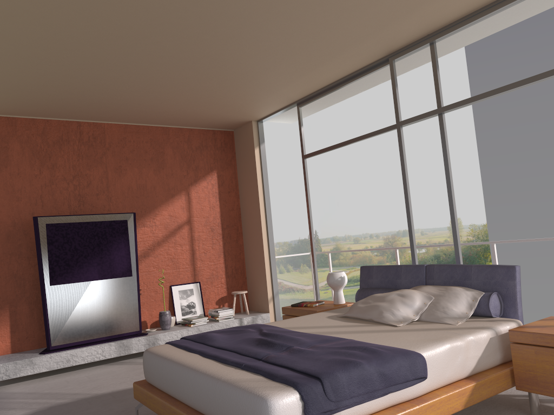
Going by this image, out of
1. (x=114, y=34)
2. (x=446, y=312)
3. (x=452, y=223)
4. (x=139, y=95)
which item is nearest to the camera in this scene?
(x=446, y=312)

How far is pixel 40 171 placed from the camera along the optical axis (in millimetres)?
6068

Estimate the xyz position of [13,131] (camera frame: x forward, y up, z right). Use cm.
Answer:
(595, 95, -327)

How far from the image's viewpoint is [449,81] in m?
23.8

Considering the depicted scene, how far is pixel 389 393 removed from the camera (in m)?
2.59

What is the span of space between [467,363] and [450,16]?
3020 millimetres

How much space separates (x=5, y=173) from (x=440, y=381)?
5.42 meters

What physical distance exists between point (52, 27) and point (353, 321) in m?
3.42

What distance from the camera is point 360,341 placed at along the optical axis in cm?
319

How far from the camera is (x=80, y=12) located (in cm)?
366

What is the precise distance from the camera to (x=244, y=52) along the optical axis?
468 centimetres

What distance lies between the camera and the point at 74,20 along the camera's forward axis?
3.77 metres

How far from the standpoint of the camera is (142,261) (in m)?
6.66

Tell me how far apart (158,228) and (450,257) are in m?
19.3

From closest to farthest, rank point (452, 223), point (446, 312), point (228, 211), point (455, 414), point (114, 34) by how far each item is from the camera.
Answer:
point (455, 414) < point (446, 312) < point (114, 34) < point (452, 223) < point (228, 211)

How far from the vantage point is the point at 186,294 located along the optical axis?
272 inches

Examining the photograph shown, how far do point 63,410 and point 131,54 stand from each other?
10.7 feet

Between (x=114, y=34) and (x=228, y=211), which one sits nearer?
(x=114, y=34)

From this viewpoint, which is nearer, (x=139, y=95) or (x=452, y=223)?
(x=452, y=223)

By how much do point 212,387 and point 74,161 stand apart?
15.1 ft

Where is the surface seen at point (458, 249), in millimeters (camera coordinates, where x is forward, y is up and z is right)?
(4537, -402, 1716)

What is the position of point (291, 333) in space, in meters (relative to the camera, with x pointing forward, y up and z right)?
(3.59, -0.94, 0.11)

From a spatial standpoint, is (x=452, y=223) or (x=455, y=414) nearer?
(x=455, y=414)
